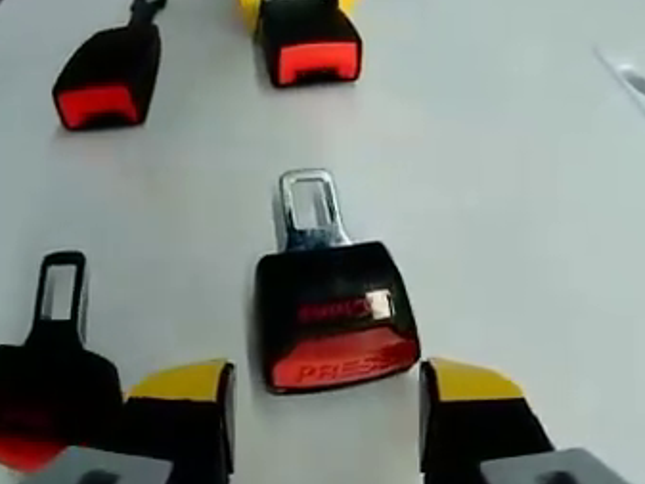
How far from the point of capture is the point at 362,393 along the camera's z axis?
0.133m

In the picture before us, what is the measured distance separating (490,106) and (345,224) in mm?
123

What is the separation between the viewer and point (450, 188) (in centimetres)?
18.2

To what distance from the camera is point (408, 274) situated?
0.519 ft

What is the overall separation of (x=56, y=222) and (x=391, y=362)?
0.497 ft

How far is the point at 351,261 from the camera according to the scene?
0.418 ft

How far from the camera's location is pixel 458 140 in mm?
198

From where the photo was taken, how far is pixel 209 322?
142 mm

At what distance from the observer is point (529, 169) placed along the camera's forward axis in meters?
0.192

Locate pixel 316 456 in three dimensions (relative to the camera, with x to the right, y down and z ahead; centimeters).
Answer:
(-0.1, 7.1, 12.1)

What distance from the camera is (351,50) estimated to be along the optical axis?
0.624 ft

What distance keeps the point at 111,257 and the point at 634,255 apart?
0.831ft

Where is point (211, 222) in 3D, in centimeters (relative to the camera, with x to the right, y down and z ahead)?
(-4.6, -0.7, 16.3)

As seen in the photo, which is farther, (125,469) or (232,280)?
(232,280)

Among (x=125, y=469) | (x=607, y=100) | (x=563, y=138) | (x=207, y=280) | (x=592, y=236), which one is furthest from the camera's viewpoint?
(x=607, y=100)

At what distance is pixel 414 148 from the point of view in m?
0.193

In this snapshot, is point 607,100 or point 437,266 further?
point 607,100

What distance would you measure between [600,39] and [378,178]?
1.005ft

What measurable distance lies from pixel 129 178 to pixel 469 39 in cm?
24.1

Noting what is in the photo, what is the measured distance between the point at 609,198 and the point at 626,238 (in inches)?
1.05

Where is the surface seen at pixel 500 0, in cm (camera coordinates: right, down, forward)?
(16.3, -21.0, 29.1)

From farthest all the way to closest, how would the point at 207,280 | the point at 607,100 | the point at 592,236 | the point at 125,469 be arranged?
1. the point at 607,100
2. the point at 592,236
3. the point at 207,280
4. the point at 125,469

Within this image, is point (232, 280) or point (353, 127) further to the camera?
point (353, 127)
